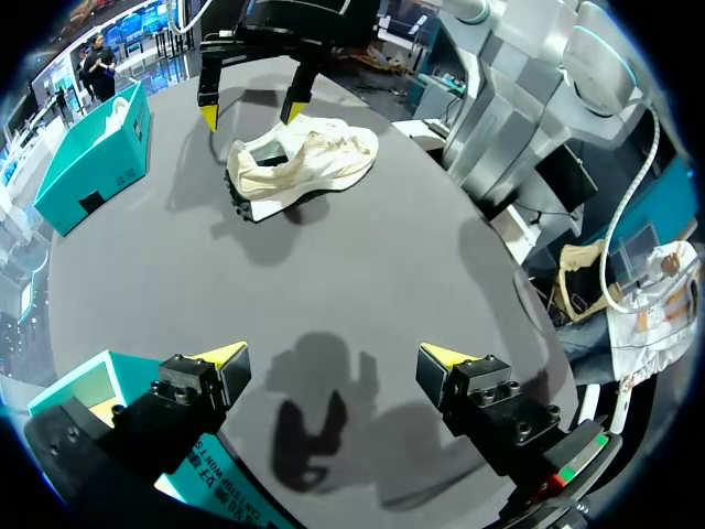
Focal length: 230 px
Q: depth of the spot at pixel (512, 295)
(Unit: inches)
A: It's 14.6in away.
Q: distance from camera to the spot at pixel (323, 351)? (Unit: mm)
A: I'd say 279mm.
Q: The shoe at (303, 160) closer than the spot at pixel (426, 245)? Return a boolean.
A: True
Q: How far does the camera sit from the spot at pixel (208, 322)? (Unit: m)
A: Estimated at 0.264m.
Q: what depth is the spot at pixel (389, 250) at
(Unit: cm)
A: Roughly 35.9cm.
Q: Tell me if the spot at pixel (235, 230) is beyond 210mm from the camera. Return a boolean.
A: True
